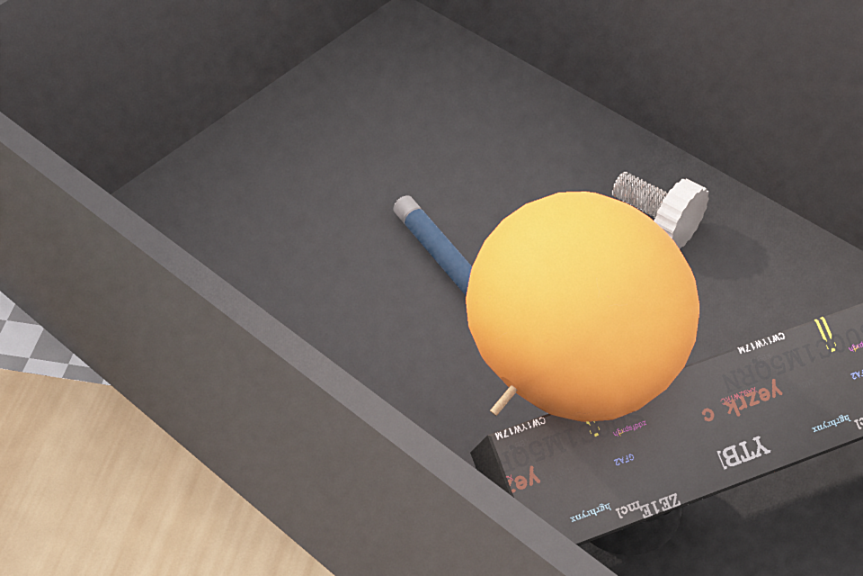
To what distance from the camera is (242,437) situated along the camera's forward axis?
48.1cm

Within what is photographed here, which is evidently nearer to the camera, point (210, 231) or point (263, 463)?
point (263, 463)

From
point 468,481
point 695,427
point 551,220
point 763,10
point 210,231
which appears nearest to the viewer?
point 468,481

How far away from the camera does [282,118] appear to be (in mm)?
650

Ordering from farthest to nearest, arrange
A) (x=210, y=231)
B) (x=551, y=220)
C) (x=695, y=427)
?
(x=210, y=231), (x=695, y=427), (x=551, y=220)

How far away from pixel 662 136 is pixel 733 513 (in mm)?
194

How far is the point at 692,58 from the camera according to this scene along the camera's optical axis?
588 mm

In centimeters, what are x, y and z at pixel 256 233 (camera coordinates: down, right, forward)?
(-2.3, -7.5, 60.4)

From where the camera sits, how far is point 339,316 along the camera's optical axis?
0.572 m

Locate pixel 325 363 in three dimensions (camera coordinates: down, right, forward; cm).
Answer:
(2.2, -3.1, 40.9)

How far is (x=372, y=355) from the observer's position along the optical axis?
0.559 meters

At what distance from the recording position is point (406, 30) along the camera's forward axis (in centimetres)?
68.8

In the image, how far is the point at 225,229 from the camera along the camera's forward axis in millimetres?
606

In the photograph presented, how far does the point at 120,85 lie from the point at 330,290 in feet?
0.406

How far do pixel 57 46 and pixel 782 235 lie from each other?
0.306 meters

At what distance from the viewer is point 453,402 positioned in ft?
1.779

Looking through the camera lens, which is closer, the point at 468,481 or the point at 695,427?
the point at 468,481

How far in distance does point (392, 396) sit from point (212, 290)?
13.4 cm

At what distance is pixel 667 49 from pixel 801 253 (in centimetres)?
10.2

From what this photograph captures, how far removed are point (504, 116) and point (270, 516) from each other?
9.01 inches

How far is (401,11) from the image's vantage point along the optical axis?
69.7 centimetres

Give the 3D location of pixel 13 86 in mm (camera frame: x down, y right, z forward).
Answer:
(-78, -163, 548)

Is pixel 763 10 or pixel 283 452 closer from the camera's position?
pixel 283 452
